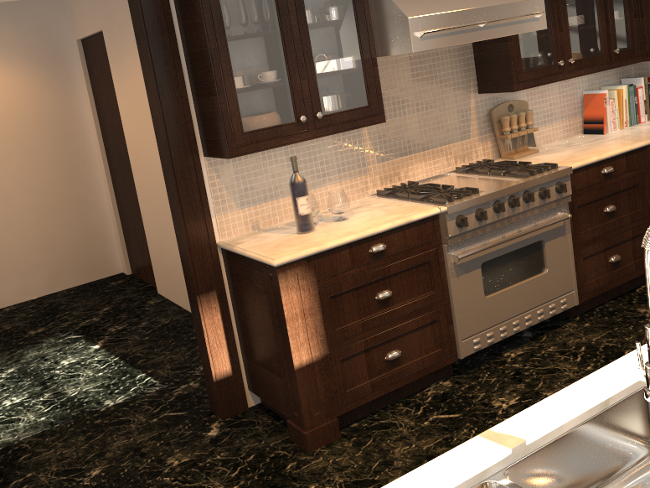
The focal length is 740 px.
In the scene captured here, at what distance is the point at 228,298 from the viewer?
3806 mm

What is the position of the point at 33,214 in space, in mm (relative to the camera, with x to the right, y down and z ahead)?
(-2594, -269, 6609)

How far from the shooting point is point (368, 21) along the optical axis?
144 inches

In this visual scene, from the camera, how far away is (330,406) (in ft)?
11.4

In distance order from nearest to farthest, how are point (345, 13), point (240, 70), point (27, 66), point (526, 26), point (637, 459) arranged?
point (637, 459) → point (240, 70) → point (345, 13) → point (526, 26) → point (27, 66)

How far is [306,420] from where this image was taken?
3409 mm

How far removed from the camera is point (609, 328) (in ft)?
13.6

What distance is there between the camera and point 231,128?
335 cm

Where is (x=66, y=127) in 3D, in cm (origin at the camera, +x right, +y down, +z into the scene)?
(-234, -105, 664)

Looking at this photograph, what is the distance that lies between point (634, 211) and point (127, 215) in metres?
4.21

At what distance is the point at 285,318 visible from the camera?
10.8 feet

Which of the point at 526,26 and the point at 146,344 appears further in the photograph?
the point at 146,344

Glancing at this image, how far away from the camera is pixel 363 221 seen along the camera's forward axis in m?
3.61

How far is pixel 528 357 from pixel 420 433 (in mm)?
882

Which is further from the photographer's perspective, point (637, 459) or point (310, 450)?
point (310, 450)

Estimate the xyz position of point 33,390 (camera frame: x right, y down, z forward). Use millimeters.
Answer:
(-1802, 896, 4671)

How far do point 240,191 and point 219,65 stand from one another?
71 centimetres

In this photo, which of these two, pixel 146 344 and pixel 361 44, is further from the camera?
pixel 146 344

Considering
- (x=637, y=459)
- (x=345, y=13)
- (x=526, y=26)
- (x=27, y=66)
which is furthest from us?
(x=27, y=66)

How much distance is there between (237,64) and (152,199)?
261cm

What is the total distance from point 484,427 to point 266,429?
41.3 inches

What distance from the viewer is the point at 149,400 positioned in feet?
13.9

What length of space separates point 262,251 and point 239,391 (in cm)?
90
